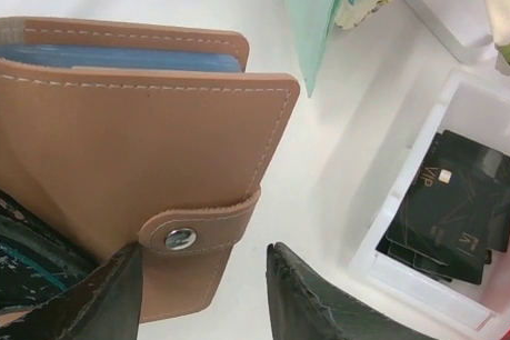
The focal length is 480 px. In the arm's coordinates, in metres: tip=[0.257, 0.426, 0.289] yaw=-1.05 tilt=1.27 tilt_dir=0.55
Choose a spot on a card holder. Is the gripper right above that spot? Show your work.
Card holder: pixel (126, 151)
Where the gripper would land: (202, 251)
Gap right in the picture ≈ -0.013 m
Gap up in the picture ≈ 0.013 m
Picture right, in the arm's axes = (cos(yaw), sin(yaw)) = (cos(-1.05), sin(-1.05)) = (0.498, -0.867)
Picture up, in the arm's axes = (-sin(yaw), cos(yaw)) = (0.867, 0.498)
Move = gap right × picture right + gap up × picture up = -0.013 × (0.498, -0.867) + 0.013 × (0.867, 0.498) = (0.005, 0.018) m
New position = tip + move = (0.257, 0.426) + (0.005, 0.018) = (0.262, 0.444) m
Length of the move = √(0.005² + 0.018²) = 0.019 m
Lined up (within 0.02 m)? 0.019 < 0.02, so yes
